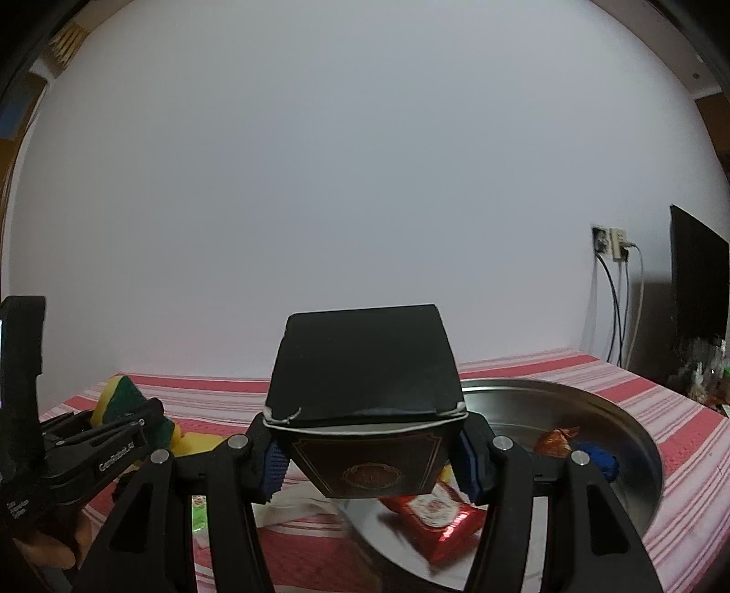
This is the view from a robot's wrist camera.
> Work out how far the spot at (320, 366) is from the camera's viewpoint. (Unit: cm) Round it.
Estimated at 10cm.
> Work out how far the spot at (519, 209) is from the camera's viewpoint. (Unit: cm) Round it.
Estimated at 51cm.
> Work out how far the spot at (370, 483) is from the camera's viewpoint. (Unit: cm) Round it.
Estimated at 11cm.
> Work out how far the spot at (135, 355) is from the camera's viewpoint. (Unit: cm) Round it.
Estimated at 52cm.
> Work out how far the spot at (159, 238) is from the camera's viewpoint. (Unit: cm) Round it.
Estimated at 47cm.
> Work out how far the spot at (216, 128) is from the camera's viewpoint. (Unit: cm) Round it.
Estimated at 44cm.
